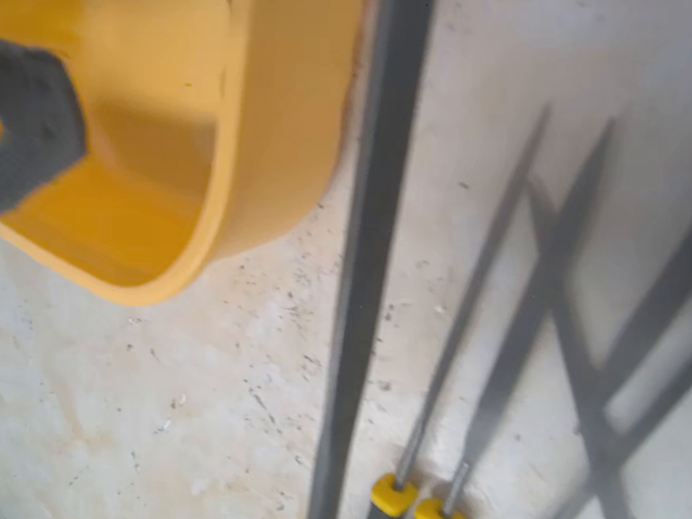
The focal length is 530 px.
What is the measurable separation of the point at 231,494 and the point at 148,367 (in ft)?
0.234

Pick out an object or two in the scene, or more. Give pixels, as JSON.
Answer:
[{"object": "file", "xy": [367, 211]}]

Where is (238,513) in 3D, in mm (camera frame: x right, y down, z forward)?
(-50, 108, 235)

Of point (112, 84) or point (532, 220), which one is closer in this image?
point (532, 220)

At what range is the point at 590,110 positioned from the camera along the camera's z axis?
0.453 feet

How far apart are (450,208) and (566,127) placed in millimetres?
36

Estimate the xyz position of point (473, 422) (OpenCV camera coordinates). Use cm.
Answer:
(3.8, 4.7, 16.5)

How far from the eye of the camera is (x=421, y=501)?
0.594ft

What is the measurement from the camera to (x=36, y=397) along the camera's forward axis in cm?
33.4

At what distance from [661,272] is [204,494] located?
0.687 feet

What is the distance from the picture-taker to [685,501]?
0.140m

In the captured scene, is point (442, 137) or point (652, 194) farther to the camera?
point (442, 137)

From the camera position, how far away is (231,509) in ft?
0.781

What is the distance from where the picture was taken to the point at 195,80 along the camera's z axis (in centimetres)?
20.6

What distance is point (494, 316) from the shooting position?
0.159 m

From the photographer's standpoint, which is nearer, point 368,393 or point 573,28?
point 573,28

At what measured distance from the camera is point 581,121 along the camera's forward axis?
0.140 meters

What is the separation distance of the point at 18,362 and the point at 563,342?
13.56 inches
